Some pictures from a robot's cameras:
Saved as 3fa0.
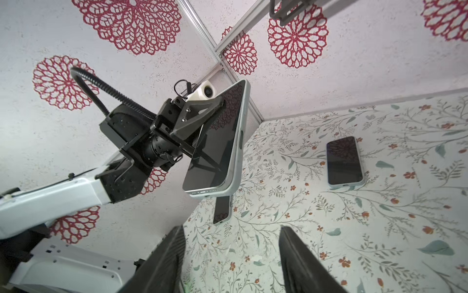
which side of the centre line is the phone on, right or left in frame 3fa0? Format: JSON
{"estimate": "right"}

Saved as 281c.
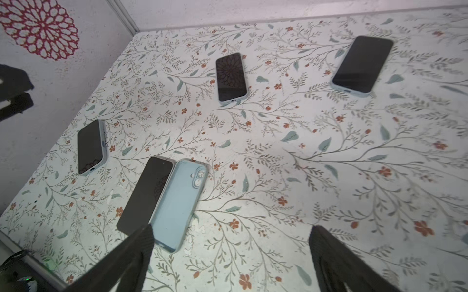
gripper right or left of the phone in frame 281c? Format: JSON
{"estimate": "right"}

